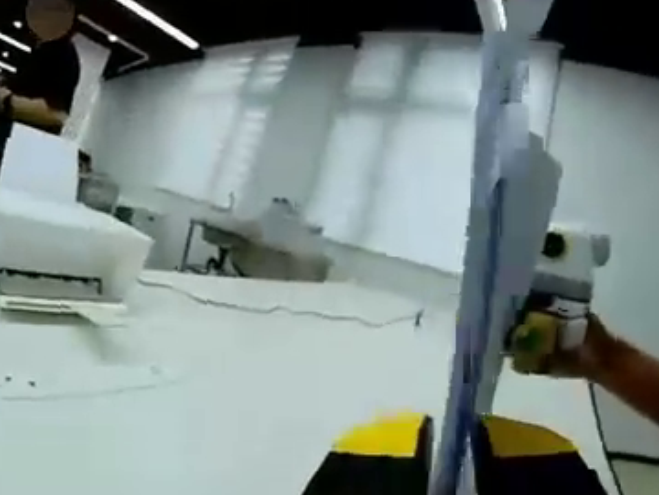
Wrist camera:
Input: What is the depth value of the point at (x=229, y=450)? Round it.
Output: 36 centimeters.
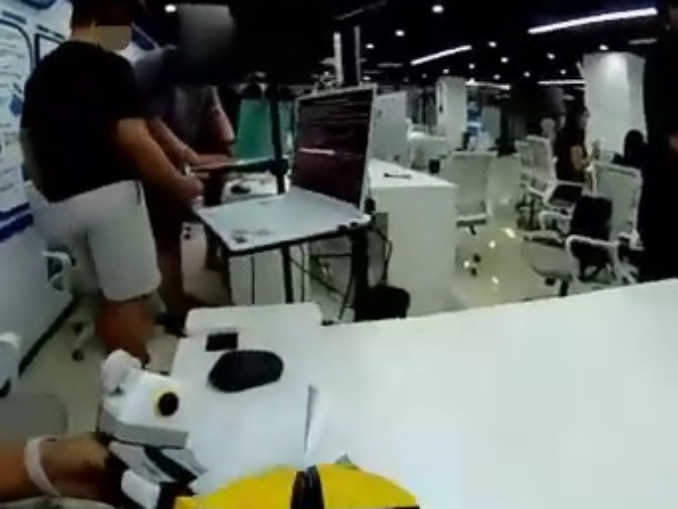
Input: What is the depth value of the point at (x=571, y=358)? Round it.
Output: 56 centimeters.
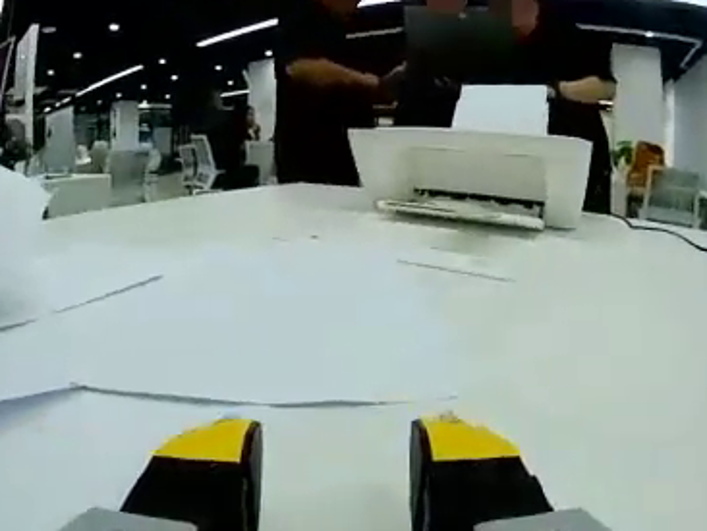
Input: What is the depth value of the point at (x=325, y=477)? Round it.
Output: 13 centimeters.
